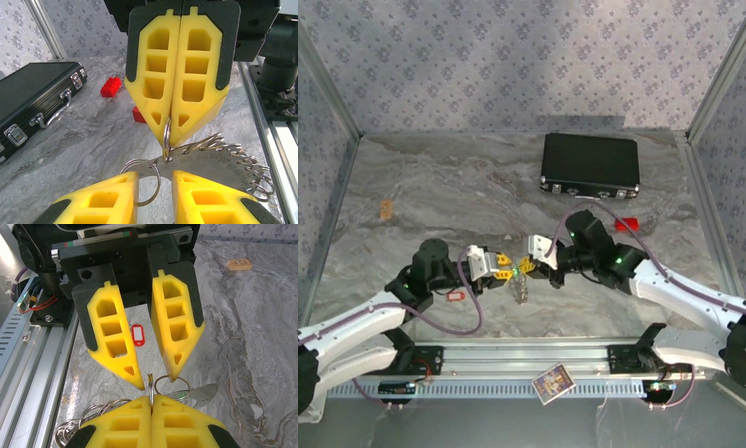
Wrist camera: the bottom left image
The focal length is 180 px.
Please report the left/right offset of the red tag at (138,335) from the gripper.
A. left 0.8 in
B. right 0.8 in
A. left 0.8 in

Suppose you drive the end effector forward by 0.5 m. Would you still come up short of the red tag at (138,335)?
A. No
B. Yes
A. No

